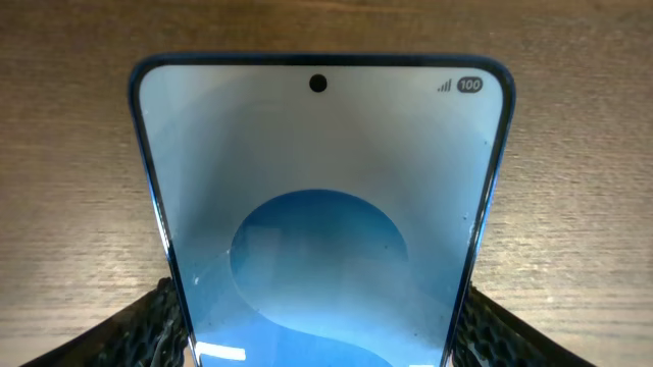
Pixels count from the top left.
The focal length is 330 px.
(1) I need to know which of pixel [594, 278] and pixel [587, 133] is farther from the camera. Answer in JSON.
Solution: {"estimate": "pixel [594, 278]"}
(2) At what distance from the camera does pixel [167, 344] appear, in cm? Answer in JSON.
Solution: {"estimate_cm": 8.5}
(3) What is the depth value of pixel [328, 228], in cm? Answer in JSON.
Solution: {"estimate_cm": 7.8}
